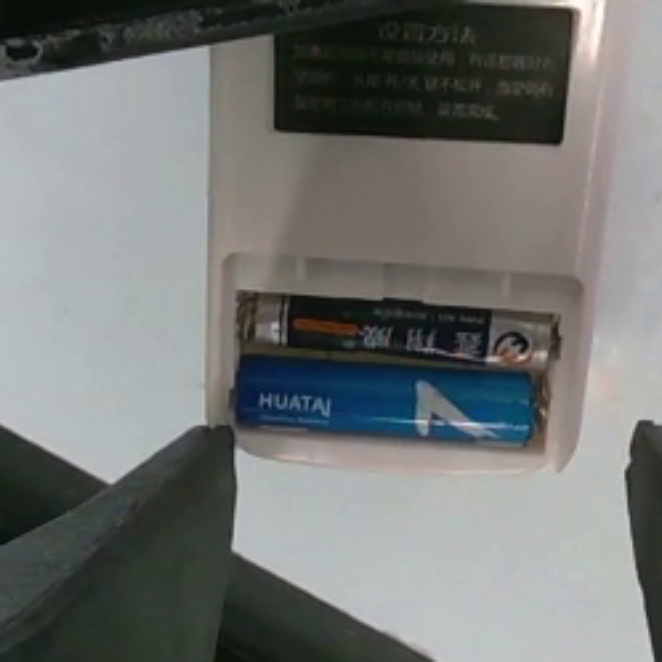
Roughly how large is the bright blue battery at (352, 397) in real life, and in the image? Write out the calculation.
Actual size ~ 4.1 cm
Edge pixels: (235, 388), (532, 411)
Size in pixels = sqrt((532 - 235)**2 + (411 - 388)**2) = 298 px
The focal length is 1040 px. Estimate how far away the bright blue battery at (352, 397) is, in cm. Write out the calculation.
Depth = focal length * actual size / size in pixels = 1040 * 4.1 / 298 = 14.3 cm
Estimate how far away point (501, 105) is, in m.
0.129
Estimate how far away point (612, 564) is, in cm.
32.8
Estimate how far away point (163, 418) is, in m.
0.328
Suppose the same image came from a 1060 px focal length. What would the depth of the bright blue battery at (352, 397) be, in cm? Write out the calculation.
Depth = focal length * actual size / size in pixels = 1060 * 4.1 / 298 = 14.6 cm
